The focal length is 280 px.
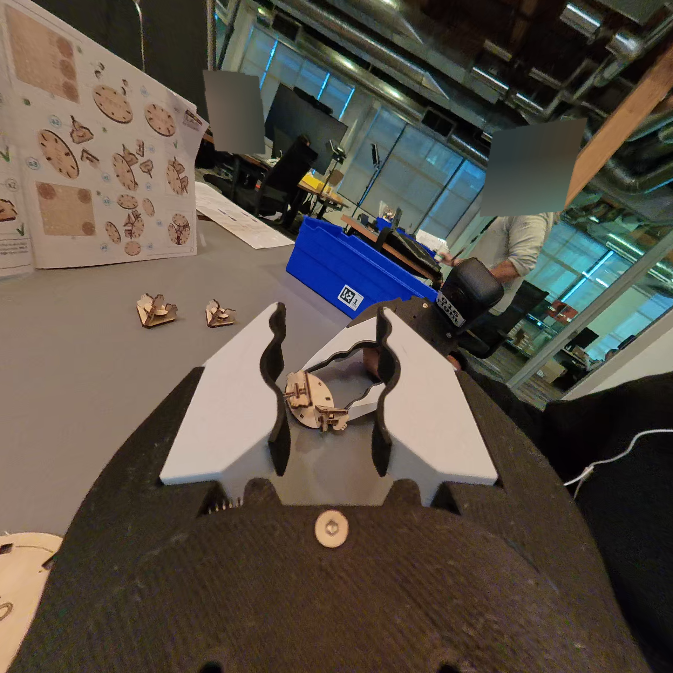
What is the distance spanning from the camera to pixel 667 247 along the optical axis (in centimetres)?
284.2

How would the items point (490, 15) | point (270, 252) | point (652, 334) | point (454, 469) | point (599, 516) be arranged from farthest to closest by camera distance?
point (490, 15) → point (652, 334) → point (270, 252) → point (599, 516) → point (454, 469)

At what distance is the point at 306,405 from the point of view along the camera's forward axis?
0.23m

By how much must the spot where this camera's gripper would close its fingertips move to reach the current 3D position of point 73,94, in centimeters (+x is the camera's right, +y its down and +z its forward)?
(-19.7, -16.6, 5.8)

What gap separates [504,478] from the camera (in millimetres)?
62

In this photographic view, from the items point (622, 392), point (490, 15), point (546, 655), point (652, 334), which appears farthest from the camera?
point (490, 15)

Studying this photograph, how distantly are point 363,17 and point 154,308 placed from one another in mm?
5446

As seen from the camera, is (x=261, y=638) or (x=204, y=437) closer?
(x=261, y=638)

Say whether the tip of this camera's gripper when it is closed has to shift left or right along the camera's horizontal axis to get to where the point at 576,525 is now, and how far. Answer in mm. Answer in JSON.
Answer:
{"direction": "right", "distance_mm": 46}

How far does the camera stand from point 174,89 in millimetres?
316

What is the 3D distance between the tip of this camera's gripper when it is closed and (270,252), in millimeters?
461

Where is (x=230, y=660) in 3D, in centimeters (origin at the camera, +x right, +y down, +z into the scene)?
(-1.4, 4.3, 3.7)

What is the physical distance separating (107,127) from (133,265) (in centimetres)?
11.7

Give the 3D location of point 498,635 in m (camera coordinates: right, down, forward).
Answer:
(0.023, 0.042, 0.039)

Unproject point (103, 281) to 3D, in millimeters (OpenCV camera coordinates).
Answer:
(-205, -49, 249)

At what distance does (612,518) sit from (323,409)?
0.832 feet

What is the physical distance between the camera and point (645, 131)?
222.0cm

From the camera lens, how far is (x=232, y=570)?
4.5 centimetres

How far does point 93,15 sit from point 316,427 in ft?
1.26

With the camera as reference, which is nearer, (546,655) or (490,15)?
(546,655)

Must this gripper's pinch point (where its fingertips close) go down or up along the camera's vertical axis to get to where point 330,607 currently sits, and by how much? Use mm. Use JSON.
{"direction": "down", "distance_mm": 54}

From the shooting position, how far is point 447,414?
77 mm

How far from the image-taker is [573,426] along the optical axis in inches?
12.85

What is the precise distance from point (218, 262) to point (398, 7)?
497.3cm

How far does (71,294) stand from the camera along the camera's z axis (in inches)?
8.60

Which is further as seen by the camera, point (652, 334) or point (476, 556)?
point (652, 334)

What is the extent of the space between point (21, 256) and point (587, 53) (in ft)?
14.83
